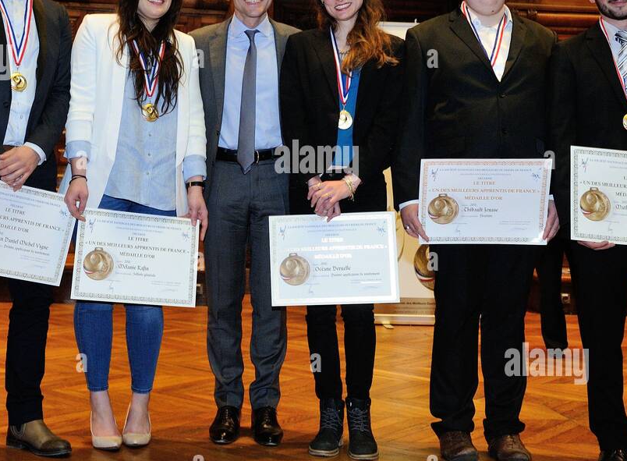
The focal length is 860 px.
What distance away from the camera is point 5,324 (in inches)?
220

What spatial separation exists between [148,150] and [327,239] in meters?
0.69

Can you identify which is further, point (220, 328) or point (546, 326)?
point (546, 326)

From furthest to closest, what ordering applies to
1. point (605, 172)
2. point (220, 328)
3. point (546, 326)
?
point (546, 326)
point (220, 328)
point (605, 172)

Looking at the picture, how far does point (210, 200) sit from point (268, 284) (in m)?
0.37

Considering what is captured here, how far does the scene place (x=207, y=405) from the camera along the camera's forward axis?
3697 mm

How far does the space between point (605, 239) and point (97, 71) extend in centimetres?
176

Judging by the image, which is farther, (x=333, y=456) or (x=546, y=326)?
(x=546, y=326)

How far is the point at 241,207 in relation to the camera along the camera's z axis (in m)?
3.13

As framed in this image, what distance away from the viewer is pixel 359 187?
2.94m

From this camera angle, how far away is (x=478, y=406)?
3719 mm

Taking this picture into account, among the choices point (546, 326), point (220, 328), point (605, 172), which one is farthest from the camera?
point (546, 326)

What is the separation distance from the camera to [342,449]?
9.89 ft

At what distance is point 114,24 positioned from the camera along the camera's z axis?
2958mm

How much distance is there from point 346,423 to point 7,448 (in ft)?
3.91

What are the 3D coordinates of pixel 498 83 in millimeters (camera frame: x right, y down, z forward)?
(626, -498, 2891)

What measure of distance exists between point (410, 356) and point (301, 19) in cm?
412

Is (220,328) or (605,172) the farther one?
(220,328)

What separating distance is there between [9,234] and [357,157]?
1161mm

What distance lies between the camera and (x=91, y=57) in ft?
9.62

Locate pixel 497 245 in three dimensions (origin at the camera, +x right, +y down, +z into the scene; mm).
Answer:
(628, 50, 2934)

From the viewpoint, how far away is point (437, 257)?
9.68ft

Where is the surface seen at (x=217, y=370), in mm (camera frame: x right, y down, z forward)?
(-349, 511, 3168)
